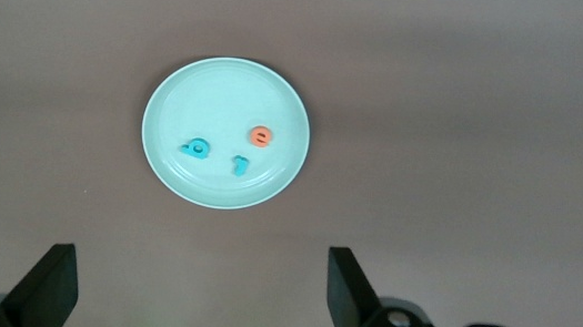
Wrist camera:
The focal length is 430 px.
**Question:** What's the approach distance from the fingertips to the blue plate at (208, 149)?
**Answer:** approximately 368 millimetres

**Question:** Is my end effector aligned on the blue plate inside 30 millimetres?
**Answer:** no

